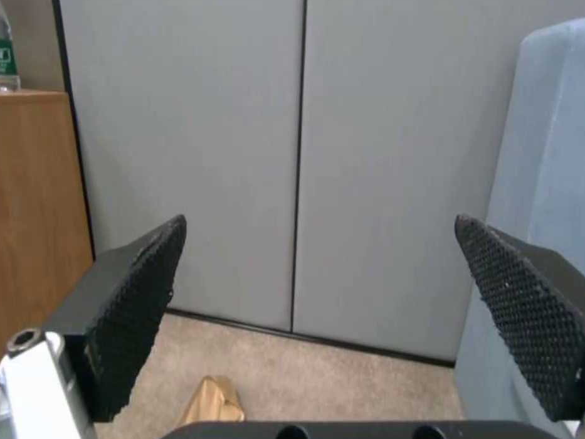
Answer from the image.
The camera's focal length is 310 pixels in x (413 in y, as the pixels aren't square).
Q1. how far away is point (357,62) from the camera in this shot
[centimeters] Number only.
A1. 51.9

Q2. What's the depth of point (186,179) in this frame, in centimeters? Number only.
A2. 69.9

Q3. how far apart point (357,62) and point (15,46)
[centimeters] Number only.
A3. 79.8

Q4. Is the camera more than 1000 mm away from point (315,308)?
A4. no

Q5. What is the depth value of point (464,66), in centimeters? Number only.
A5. 47.7

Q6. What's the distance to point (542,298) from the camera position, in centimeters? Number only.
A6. 7.9

